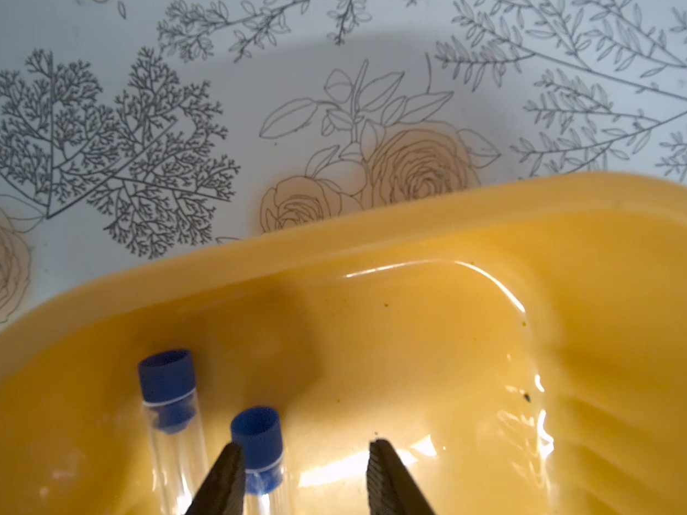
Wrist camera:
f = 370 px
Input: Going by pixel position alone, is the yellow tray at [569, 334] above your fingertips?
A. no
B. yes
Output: B
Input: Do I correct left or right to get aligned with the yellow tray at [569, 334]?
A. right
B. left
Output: A
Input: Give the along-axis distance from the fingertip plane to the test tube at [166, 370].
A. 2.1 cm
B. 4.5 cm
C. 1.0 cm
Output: A
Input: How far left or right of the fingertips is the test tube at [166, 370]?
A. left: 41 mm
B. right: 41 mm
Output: A
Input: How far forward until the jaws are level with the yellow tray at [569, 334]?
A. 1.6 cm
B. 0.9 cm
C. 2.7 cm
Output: C
